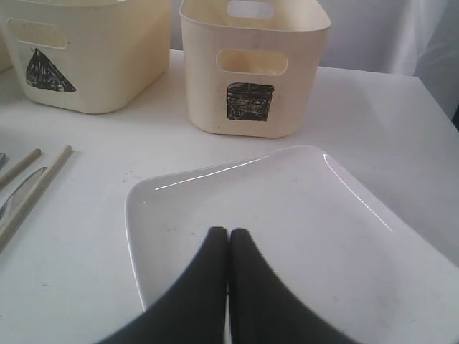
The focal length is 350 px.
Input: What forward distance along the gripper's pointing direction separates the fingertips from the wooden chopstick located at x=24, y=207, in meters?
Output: 0.207 m.
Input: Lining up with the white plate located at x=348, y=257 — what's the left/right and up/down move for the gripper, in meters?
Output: 0.108 m to the right and 0.121 m down.
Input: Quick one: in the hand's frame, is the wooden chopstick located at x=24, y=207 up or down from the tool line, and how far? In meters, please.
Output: 0.093 m down.
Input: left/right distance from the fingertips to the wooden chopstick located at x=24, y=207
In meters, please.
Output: 0.194 m to the left.
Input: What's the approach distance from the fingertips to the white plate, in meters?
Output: 0.162 m.
